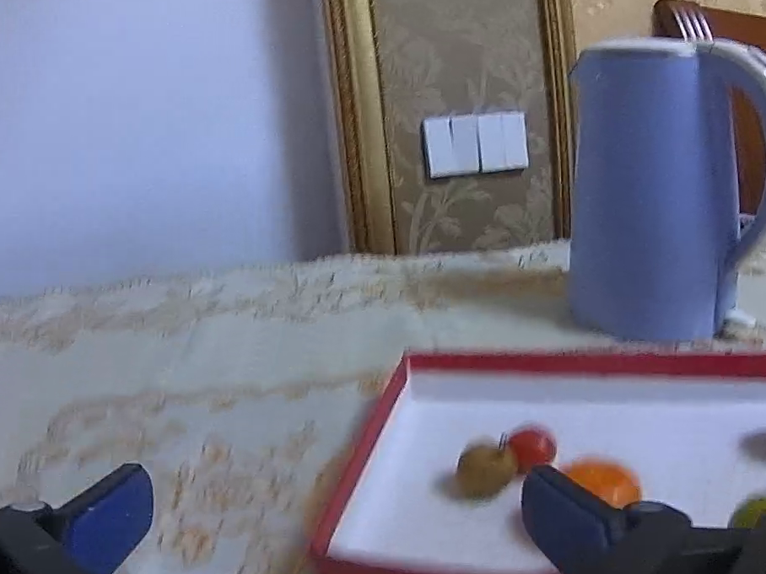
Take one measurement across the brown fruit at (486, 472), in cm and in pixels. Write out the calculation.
True size ~ 2.8 cm
Opposite edges: (486, 442), (486, 497)
Size in pixels = 497 - 442 = 55 px
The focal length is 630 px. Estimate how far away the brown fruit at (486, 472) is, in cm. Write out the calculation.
Depth = focal length * true size / size in pixels = 630 * 2.8 / 55 = 32.1 cm
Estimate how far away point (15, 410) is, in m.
0.454
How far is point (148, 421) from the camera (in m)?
0.426
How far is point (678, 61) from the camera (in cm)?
38.3
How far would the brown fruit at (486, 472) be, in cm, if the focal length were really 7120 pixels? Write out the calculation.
Depth = focal length * true size / size in pixels = 7120 * 2.8 / 55 = 362.5 cm
